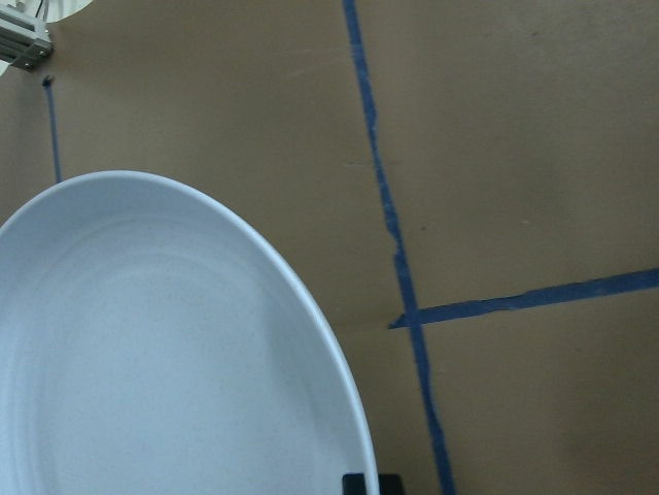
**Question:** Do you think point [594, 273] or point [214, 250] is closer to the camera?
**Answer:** point [214, 250]

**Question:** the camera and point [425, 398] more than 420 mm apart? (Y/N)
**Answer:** N

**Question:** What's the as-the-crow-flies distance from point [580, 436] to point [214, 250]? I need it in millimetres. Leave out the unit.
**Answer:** 240

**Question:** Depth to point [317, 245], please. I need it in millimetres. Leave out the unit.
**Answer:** 373

